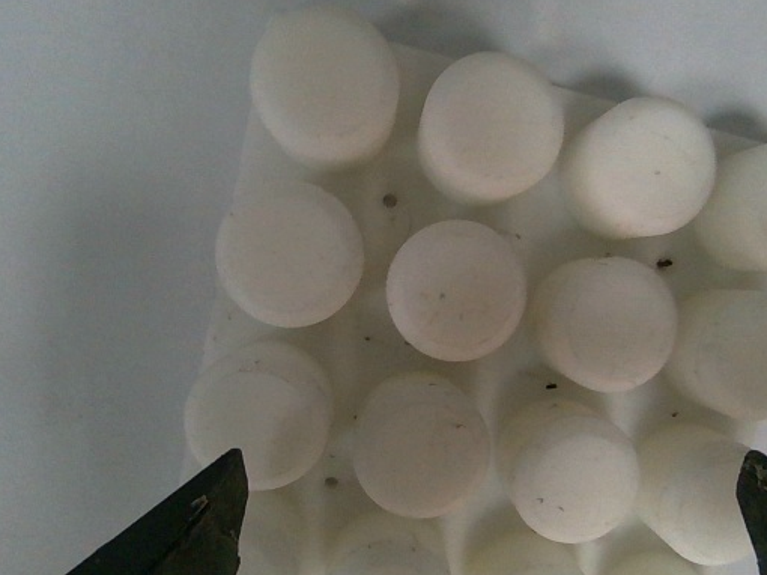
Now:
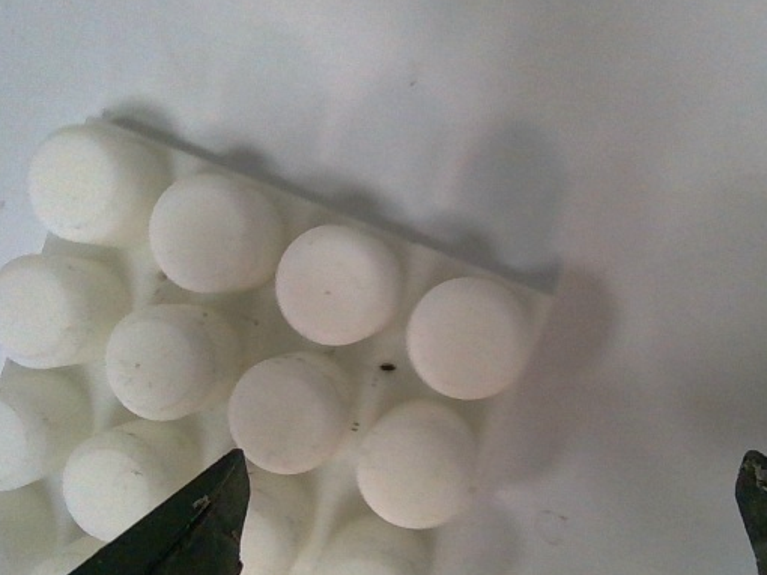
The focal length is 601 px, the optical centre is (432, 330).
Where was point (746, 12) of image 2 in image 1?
out of view
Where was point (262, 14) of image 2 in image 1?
out of view
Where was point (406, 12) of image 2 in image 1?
out of view
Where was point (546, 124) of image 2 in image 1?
out of view
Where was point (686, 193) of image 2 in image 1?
out of view
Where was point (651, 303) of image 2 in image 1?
out of view
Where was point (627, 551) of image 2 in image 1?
out of view
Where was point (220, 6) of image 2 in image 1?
out of view
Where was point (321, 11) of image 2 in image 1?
out of view
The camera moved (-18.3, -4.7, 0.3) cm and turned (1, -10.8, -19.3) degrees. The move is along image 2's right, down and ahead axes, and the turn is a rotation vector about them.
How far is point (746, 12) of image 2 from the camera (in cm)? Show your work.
In image 1: out of view, so can't triangulate
Estimated depth ≈ 14.5 cm
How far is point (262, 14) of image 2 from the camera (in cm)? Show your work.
In image 1: out of view, so can't triangulate
Estimated depth ≈ 15.6 cm
